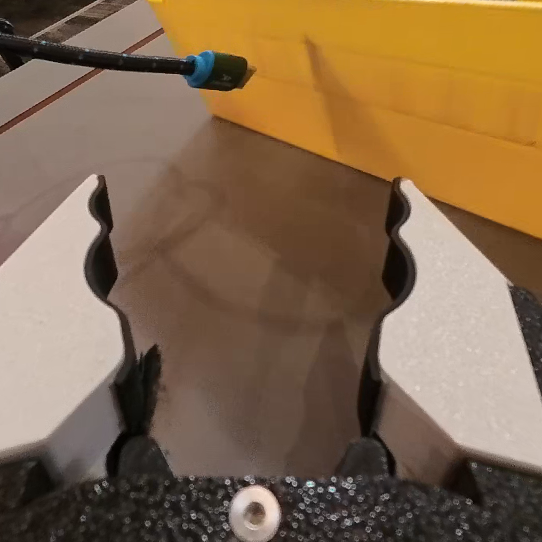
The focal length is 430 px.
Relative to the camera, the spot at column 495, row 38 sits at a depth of 130 mm.
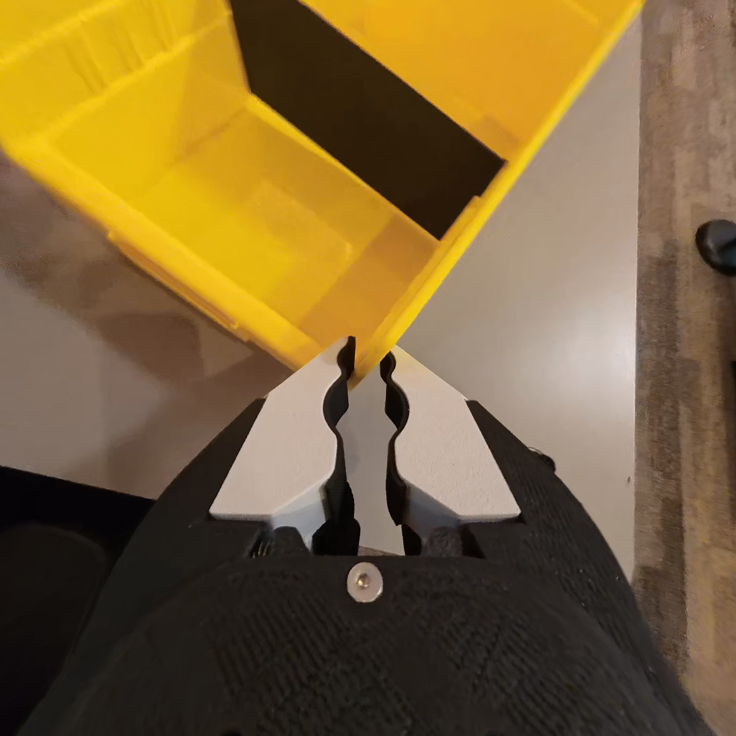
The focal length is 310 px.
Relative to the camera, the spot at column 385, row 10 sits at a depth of 228 mm.
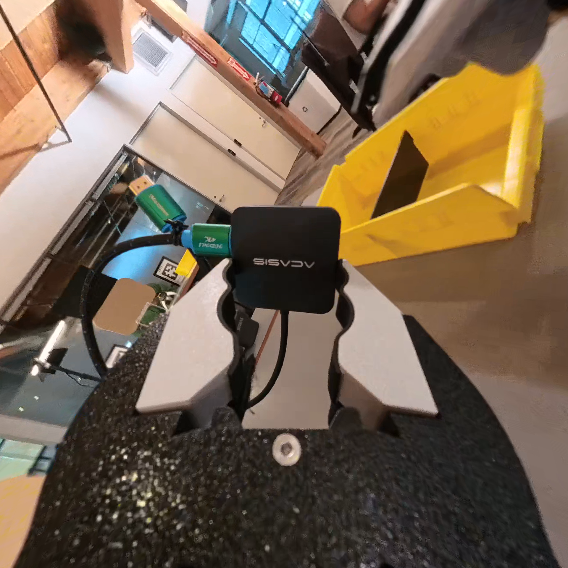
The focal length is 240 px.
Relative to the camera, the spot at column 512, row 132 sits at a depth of 252 mm.
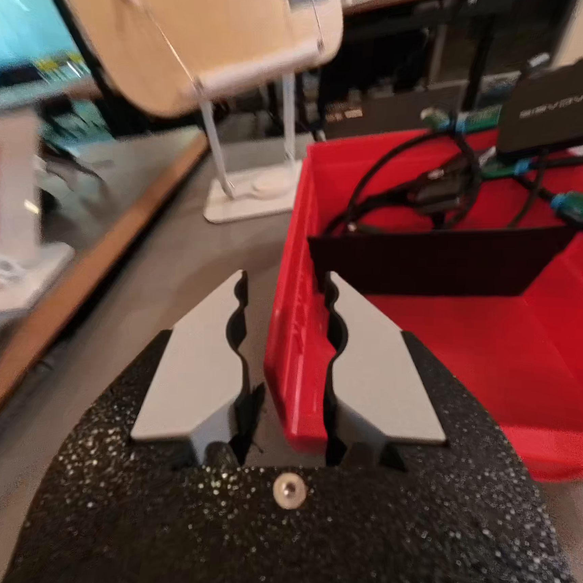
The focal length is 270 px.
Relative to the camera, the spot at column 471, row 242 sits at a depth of 213 mm.
